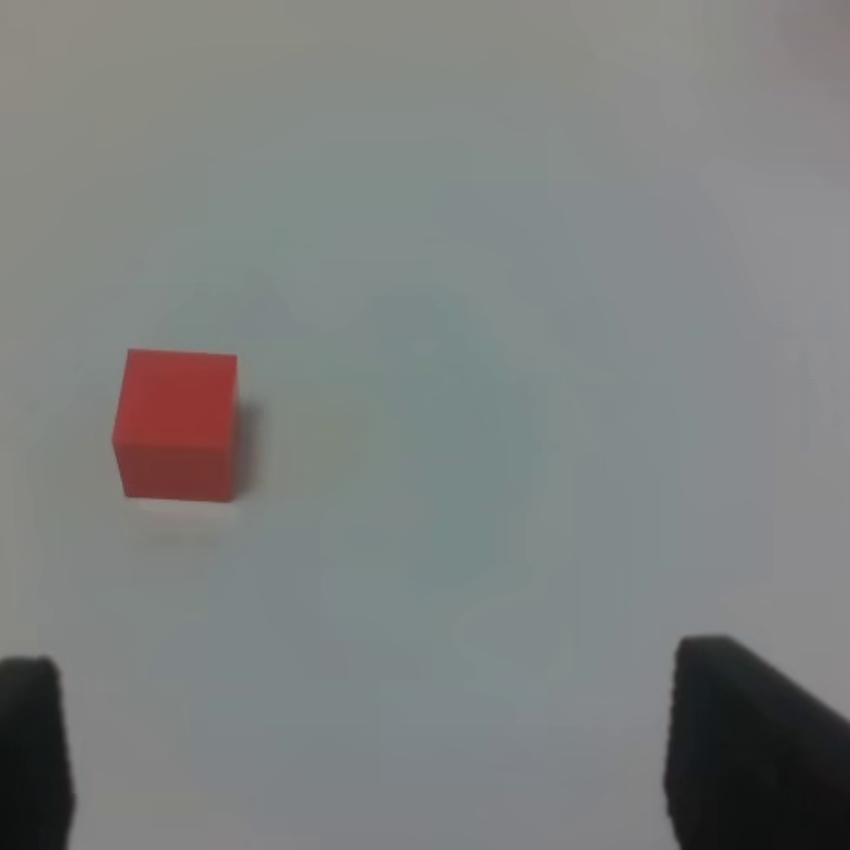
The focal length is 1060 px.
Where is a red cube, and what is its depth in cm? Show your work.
Location: (172, 438)
Endpoints: (171, 497), (179, 352)
Span in the image = √((179 - 171)² + (497 - 352)²) = 145 px
Actual span ≈ 5.4 cm
Depth = focal length · actual span / span in the image = 1060 · 5.4 / 145 = 39.5 cm
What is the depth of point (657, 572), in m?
0.384
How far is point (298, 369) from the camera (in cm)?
43.6
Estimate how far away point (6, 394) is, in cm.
42.6
